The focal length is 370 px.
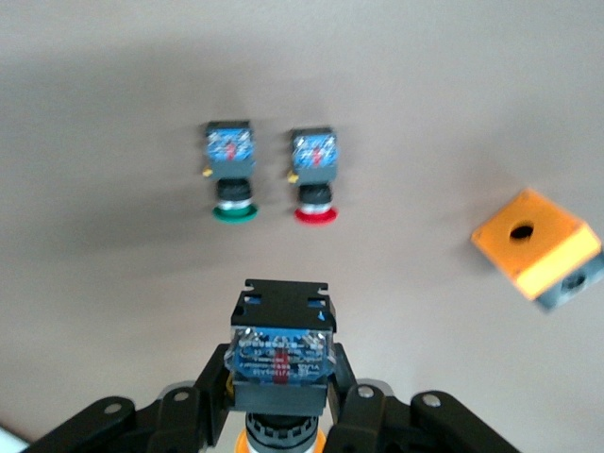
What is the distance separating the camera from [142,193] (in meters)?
0.317

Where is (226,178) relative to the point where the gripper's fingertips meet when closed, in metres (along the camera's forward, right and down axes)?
(0.136, -0.053, -0.100)

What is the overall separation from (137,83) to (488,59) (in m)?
0.278

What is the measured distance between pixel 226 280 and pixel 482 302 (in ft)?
0.996

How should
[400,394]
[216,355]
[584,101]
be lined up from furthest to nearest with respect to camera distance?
1. [400,394]
2. [584,101]
3. [216,355]

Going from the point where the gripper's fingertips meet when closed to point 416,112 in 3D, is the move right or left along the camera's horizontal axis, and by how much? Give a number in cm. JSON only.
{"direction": "right", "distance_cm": 10.7}

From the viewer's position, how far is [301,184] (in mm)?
314

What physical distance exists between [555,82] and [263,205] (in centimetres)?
27.5

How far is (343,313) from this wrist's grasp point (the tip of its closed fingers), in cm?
26.5

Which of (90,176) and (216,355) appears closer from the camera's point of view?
(216,355)

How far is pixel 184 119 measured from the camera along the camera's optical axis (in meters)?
0.290

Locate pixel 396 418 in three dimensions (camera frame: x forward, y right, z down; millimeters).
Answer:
(109, 28, 57)

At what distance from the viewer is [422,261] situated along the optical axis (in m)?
0.394

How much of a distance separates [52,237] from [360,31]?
317 mm

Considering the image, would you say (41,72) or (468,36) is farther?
(468,36)

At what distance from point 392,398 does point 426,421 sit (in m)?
0.021

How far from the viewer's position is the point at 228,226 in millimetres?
344

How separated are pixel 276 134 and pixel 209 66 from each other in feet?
0.235

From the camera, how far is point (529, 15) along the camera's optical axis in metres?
0.281

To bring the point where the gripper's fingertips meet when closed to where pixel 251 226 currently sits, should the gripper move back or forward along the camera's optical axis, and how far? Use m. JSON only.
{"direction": "forward", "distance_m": 0.183}

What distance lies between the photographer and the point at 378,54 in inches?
11.14

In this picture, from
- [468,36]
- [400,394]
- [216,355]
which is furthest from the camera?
[400,394]

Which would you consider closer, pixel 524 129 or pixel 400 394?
pixel 524 129

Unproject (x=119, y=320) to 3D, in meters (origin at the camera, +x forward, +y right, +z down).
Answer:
(0.384, -0.196, 0.098)

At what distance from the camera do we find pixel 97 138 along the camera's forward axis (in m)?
0.288

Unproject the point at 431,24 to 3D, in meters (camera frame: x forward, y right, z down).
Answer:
(0.276, 0.097, -0.156)

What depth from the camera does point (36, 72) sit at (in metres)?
0.260
